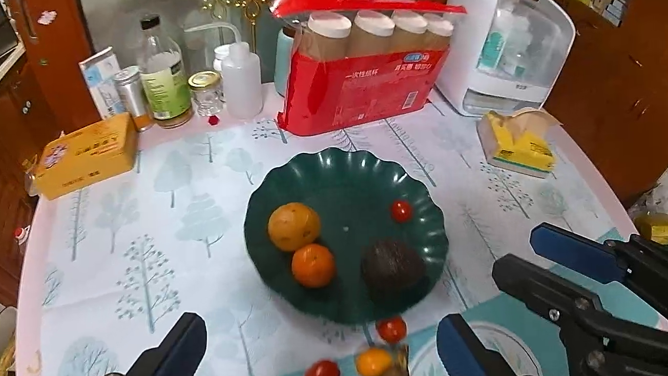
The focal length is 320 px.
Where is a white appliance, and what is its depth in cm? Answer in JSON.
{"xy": [512, 43], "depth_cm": 46.1}
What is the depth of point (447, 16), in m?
0.386
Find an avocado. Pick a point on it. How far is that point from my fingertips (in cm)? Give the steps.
Where the fingertips would meet: pixel (317, 314), depth ≈ 13.1 cm
Avocado: pixel (392, 265), depth ≈ 30.3 cm
Ahead = object depth - fingertip depth = 30.3 - 13.1 = 17.2 cm
Right of the fingertips ≈ 7.3 cm
Down from the fingertips ≈ -0.2 cm
Straight-line distance = √(ahead² + right² + down²) = √(17.2² + 7.3² + (-0.2)²) = 18.7 cm
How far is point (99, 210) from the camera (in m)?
0.377
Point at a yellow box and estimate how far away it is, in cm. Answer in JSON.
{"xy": [99, 152], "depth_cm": 37.6}
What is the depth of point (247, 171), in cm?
42.7
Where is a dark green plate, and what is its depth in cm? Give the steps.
Pixel: (352, 191)
Edge pixels: (247, 206), (443, 263)
Size in pixels = √((443 - 247)² + (263 - 206)²) = 204 px
Real size ≈ 23.7 cm
Distance from the camera = focal length × real size / size in pixels = 320 × 23.7 / 204 = 37.2 cm
